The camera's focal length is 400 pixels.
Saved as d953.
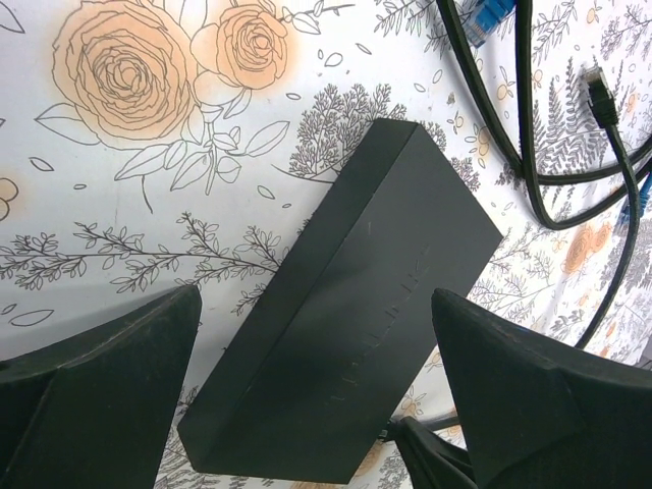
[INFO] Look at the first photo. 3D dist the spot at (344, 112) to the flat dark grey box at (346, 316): 8 cm
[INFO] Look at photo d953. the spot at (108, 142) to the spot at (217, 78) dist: 4 cm
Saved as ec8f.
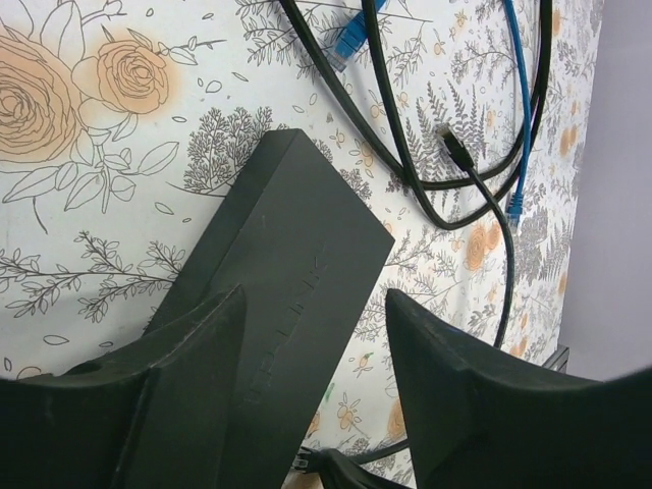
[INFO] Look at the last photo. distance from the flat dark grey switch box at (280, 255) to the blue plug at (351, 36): 12 cm
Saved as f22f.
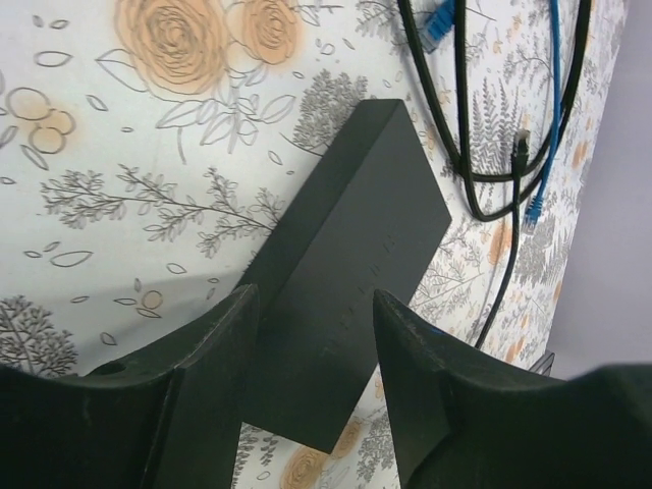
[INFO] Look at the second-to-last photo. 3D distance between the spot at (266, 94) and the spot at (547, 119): 43 cm
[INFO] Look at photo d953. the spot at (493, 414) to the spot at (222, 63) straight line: 13 cm
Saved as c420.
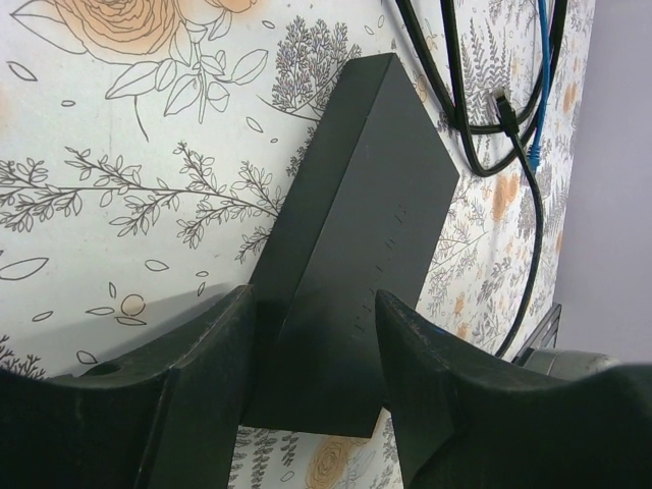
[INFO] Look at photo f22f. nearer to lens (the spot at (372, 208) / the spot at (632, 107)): the spot at (372, 208)
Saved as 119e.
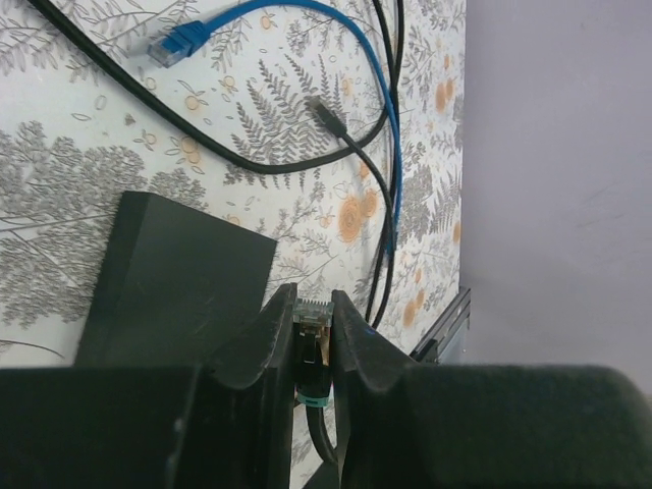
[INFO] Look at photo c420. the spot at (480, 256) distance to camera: 37 cm
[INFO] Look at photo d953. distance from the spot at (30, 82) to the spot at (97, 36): 2 cm
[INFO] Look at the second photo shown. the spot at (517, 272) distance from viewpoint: 48 cm
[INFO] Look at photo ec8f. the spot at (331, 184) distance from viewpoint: 19 cm
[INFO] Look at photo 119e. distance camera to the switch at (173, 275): 20 cm
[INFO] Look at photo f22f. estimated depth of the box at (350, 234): 18 cm
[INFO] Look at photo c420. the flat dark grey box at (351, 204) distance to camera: 16 cm
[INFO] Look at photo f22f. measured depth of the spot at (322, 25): 18 cm
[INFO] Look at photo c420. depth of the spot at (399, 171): 18 cm
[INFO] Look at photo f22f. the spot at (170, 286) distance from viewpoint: 15 cm
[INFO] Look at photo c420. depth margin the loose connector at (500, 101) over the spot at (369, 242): 15 cm
